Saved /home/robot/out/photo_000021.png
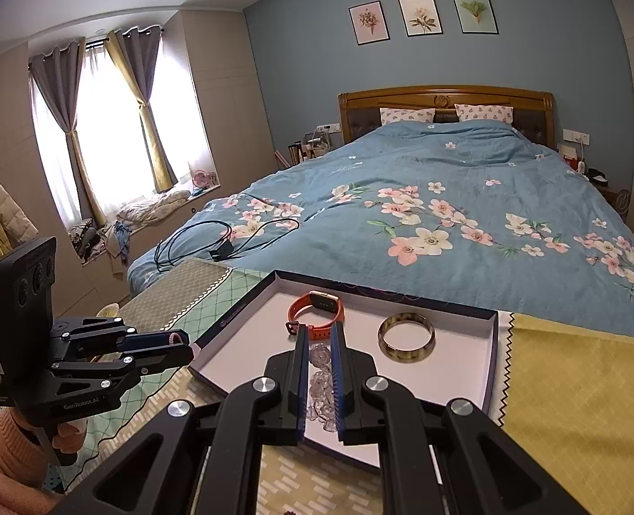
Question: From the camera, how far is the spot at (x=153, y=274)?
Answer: about 0.85 m

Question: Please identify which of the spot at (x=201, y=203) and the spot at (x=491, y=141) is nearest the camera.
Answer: the spot at (x=491, y=141)

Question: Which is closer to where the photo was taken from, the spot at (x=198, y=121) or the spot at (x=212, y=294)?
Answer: the spot at (x=212, y=294)

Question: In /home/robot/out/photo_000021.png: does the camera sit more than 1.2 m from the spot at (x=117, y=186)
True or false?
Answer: true

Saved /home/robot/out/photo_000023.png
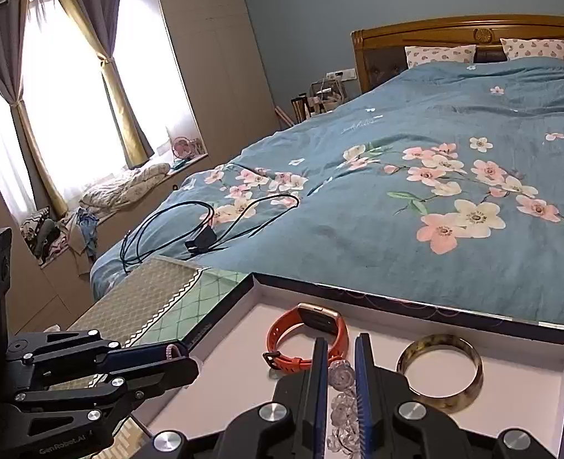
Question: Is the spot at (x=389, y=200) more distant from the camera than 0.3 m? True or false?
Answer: true

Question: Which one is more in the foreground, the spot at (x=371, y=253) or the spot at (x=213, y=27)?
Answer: the spot at (x=371, y=253)

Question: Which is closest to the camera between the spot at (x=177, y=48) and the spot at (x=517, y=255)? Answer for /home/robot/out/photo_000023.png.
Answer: the spot at (x=517, y=255)

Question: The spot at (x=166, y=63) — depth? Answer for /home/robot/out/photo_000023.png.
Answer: about 2.27 m

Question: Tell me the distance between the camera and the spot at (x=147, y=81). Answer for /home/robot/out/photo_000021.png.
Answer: about 1.82 m

